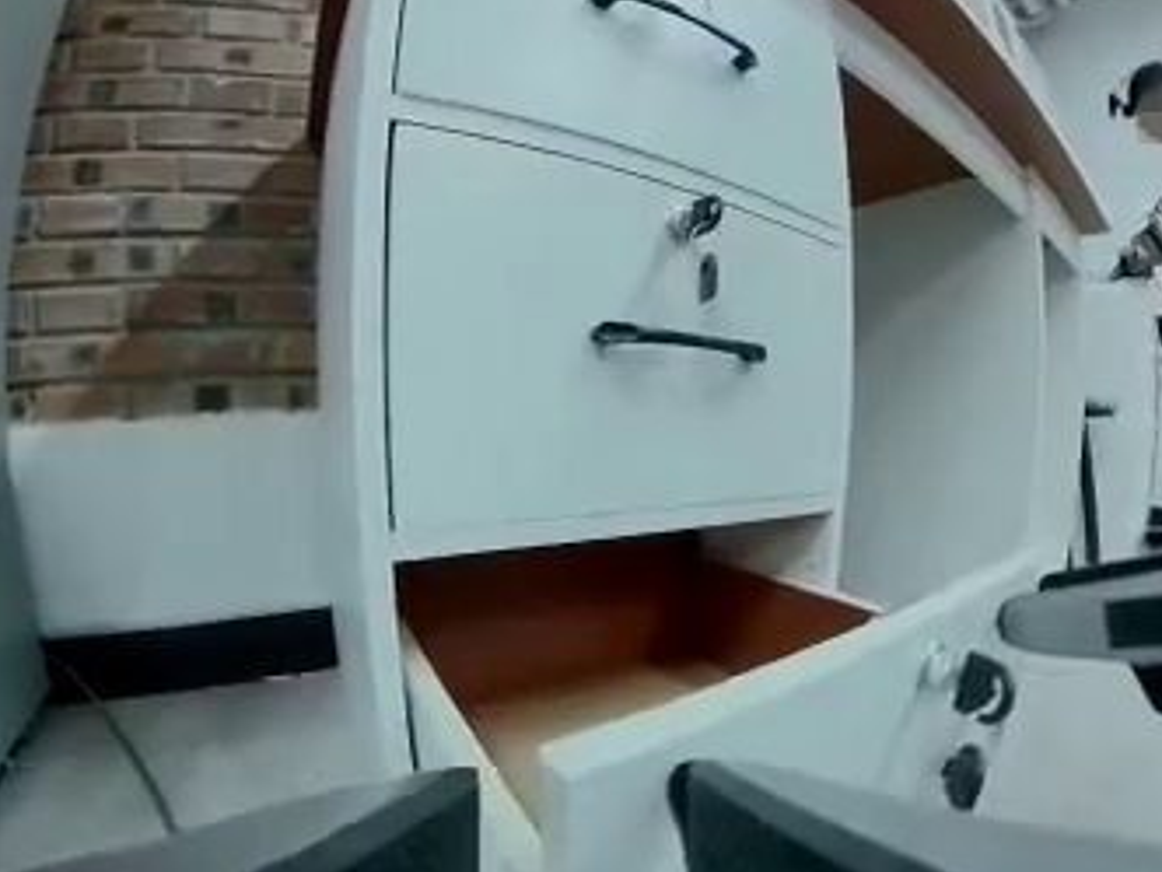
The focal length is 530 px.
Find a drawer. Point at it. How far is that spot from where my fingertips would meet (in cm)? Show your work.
Where the fingertips would meet: at (604, 739), depth ~ 11.0 cm
Drawer: at (519, 421), depth ~ 23.1 cm
Forward = object depth - fingertip depth = 23.1 - 11.0 = 12.1 cm
Right of the fingertips ~ -2.9 cm
Down from the fingertips ~ -8.7 cm
Straight-line distance = sqrt(forward**2 + right**2 + down**2) = sqrt(12.1**2 + (-2.9)**2 + (-8.7)**2) = 15.2 cm
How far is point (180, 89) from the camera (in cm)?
49.9
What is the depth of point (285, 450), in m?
0.622
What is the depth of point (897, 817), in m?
0.074
